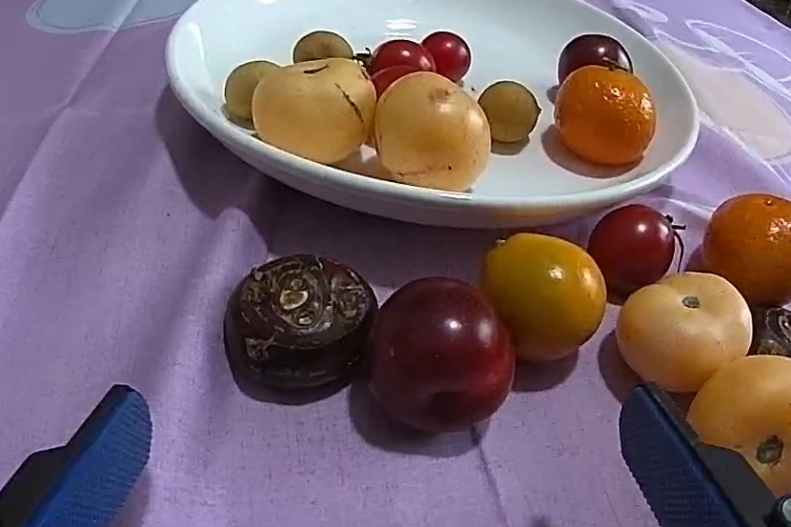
Prompt: How broad is the red plum at pixel (440, 352)? (Unit: mm) Number only.
Response: 38

